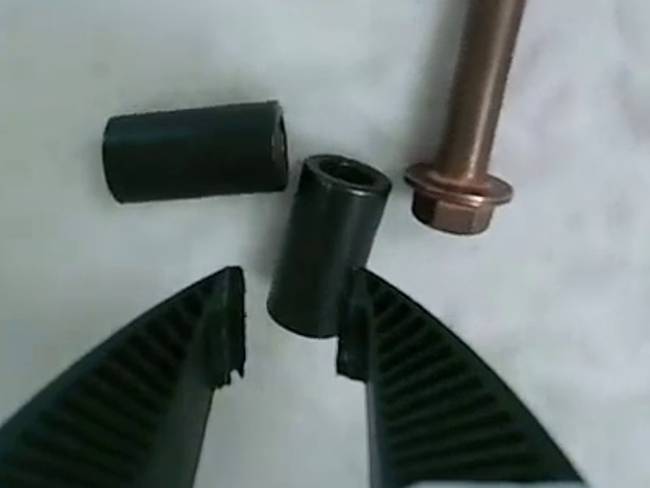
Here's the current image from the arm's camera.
[request] depth from camera for pixel (621,409)
In mm, please.
[reply] 174 millimetres
[request] Is the copper bolt seen at (478,41) more distant from the camera than 330 millimetres? (Y/N)
[reply] N
[request] How far off is pixel (535,156) from whoever took this picture (mm)?
[reply] 149 millimetres
